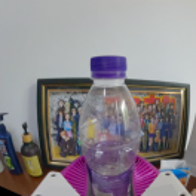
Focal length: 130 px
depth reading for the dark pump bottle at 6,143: 33.3 cm
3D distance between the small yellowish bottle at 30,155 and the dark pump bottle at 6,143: 9.6 cm
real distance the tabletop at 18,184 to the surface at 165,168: 49.3 cm
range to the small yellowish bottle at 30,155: 35.4 cm
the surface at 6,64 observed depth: 46.6 cm
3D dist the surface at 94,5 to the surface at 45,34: 24.0 cm
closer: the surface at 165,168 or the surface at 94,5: The surface at 165,168
